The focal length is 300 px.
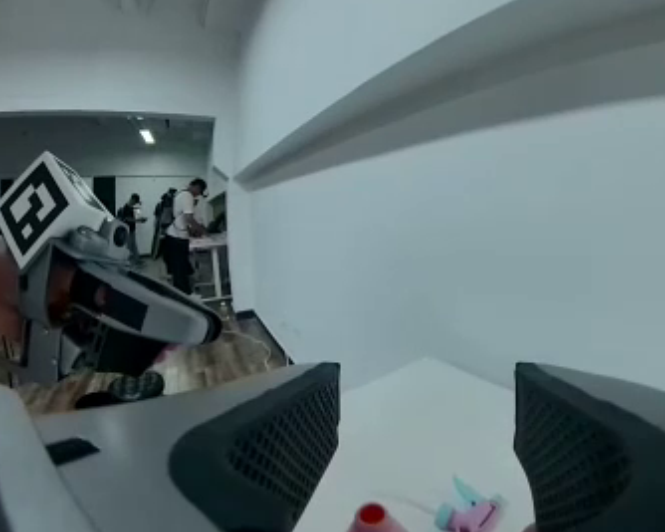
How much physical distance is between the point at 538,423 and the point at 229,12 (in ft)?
11.700

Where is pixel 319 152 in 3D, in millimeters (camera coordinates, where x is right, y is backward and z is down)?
(-78, -1396, -534)

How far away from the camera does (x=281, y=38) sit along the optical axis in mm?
1397

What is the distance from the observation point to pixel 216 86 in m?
2.839

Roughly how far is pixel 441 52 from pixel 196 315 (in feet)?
2.081

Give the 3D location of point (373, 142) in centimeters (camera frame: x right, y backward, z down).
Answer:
(12.6, -97.5, -42.2)

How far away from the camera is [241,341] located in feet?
9.442

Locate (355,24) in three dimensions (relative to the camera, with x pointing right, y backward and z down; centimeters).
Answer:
(2.6, -72.4, -69.9)

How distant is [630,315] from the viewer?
13.47 inches

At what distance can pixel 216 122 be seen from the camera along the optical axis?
294.4cm

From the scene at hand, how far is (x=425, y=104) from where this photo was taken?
720 millimetres

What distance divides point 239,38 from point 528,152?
3507 mm

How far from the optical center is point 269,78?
160.5 centimetres

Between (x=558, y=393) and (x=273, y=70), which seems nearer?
(x=558, y=393)

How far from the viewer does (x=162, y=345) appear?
0.250 meters

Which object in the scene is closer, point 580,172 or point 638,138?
point 638,138

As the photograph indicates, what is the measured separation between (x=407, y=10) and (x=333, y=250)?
3.248 feet

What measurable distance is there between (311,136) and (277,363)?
176.5 cm

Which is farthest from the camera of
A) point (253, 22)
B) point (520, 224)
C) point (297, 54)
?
point (253, 22)

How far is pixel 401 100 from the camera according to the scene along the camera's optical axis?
78.3 cm

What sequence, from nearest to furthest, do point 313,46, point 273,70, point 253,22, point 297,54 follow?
point 313,46 → point 297,54 → point 273,70 → point 253,22

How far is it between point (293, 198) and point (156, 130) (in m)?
3.915

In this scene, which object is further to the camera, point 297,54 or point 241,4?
point 241,4
